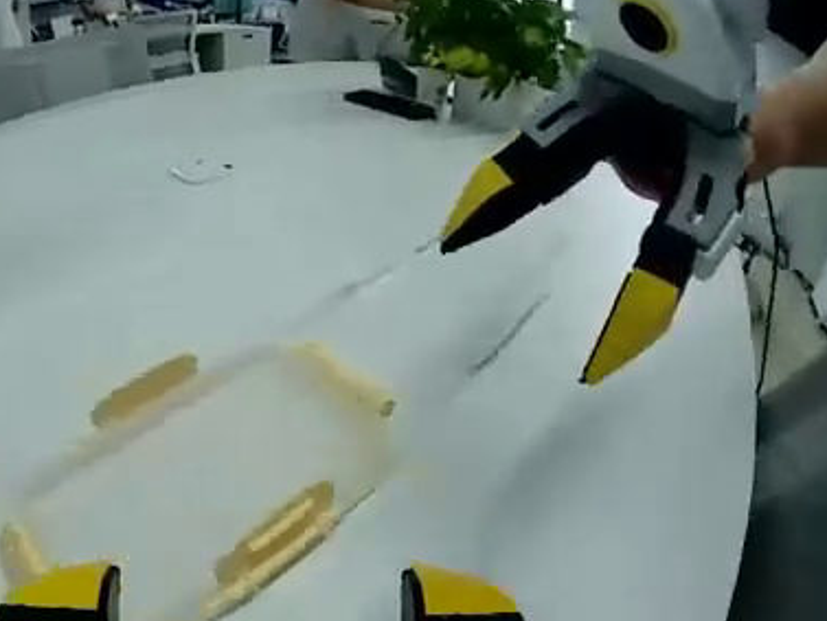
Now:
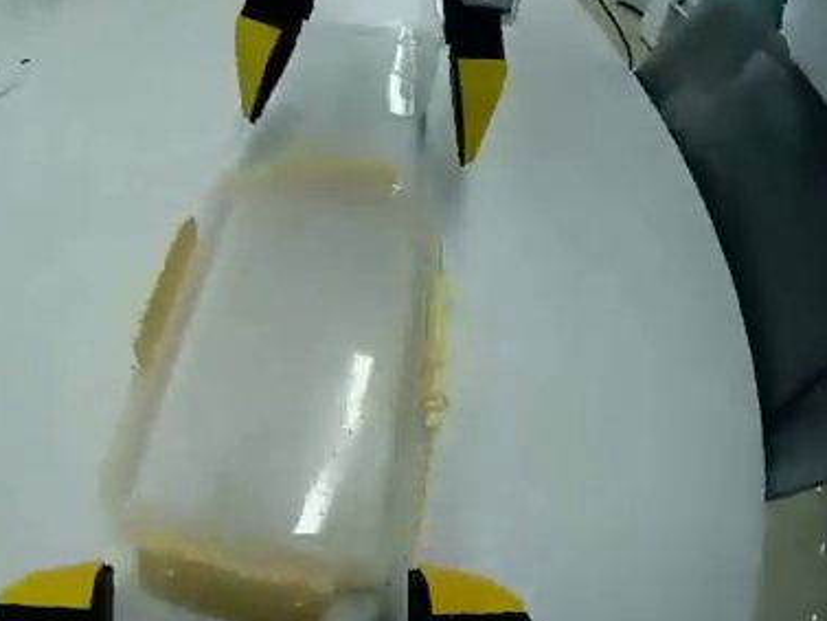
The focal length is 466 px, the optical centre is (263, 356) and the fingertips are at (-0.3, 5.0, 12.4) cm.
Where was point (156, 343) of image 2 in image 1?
[116, 419]
